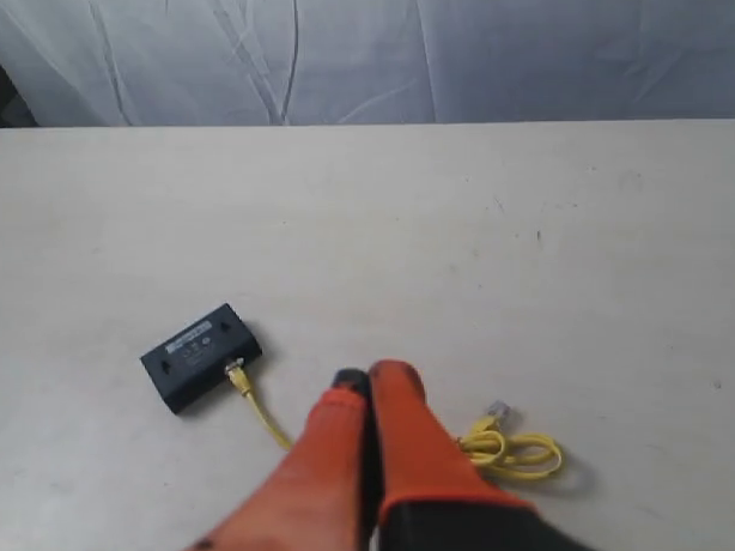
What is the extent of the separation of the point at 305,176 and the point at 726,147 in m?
0.41

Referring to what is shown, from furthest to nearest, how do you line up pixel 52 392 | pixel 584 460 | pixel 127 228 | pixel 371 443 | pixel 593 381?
pixel 127 228 > pixel 52 392 > pixel 593 381 > pixel 584 460 > pixel 371 443

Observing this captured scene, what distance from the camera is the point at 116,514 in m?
0.42

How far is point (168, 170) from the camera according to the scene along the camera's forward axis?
71.1cm

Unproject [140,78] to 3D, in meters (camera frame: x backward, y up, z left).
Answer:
(-0.921, 0.309, 0.356)

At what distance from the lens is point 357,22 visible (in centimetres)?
73.5

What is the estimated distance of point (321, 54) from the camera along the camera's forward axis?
0.79 metres

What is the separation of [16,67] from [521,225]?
2.998 feet

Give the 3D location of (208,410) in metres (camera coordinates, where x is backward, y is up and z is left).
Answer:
(-0.467, -0.105, 0.124)

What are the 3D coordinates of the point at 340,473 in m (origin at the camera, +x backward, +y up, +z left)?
(-0.080, -0.026, 0.004)

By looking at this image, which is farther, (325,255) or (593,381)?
(325,255)

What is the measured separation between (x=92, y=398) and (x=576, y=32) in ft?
2.04

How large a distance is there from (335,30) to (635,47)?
1.174ft

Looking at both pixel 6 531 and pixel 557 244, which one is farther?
pixel 557 244

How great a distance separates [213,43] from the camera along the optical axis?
82.8 centimetres

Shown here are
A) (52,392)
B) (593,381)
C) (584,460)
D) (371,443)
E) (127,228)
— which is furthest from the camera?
(127,228)

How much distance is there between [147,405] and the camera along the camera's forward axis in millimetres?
481

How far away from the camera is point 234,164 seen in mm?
693

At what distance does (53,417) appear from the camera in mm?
492

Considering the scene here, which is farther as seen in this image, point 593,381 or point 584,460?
point 593,381

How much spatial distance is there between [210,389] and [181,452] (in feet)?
0.17

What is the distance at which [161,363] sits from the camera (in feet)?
1.56

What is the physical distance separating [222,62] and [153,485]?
622 mm
